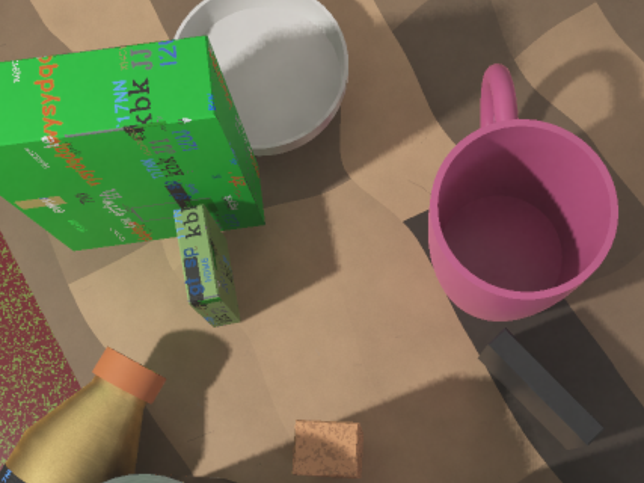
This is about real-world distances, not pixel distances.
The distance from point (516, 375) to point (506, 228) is 8.2 centimetres.
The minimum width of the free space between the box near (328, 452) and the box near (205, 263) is 6.3 centimetres.
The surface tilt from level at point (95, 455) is 37 deg.
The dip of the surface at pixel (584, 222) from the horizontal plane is 86 deg.
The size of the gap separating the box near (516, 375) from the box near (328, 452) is 6.6 centimetres.
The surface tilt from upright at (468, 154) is 2 deg.
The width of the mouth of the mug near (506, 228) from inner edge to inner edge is 7.0 centimetres.
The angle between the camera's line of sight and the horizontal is 73 deg.
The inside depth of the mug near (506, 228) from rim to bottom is 7.1 centimetres.
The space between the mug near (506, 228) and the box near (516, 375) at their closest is 0.6 centimetres.
